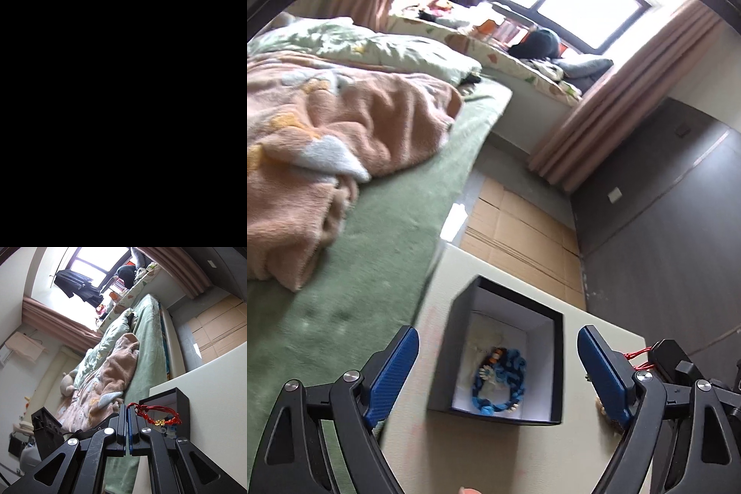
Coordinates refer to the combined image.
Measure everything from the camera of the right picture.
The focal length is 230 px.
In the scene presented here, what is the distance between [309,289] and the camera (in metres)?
0.159

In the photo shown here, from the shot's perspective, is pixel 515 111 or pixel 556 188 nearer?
pixel 515 111

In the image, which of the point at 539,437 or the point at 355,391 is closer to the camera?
the point at 355,391

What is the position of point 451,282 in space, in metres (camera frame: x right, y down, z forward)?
(-0.047, 0.038, 0.250)

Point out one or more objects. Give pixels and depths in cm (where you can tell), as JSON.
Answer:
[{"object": "green sheet", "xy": [305, 323], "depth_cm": 14.1}, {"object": "pale table", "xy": [480, 456], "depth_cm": 14.7}, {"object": "red string", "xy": [629, 355]}, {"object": "black box", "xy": [556, 342], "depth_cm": 21.1}, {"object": "blue braided bracelet", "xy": [507, 384]}, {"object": "pink blanket", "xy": [286, 159]}]

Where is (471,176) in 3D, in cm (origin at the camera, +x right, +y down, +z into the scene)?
(-12.0, -38.1, 122.9)

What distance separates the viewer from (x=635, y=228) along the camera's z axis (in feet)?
3.289

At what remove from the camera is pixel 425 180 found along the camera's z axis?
0.328 meters

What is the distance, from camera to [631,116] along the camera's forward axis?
1151 millimetres

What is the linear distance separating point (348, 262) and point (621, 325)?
3.179 ft

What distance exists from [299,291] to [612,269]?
3.792 feet

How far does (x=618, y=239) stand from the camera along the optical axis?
1082 millimetres

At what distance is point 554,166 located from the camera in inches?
59.95

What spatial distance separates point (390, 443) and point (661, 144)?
1.575 meters

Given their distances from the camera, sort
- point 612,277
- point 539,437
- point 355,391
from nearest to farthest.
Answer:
point 355,391 → point 539,437 → point 612,277

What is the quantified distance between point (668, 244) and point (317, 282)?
1.078 m

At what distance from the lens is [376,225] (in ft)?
0.781

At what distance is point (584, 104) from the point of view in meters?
1.162
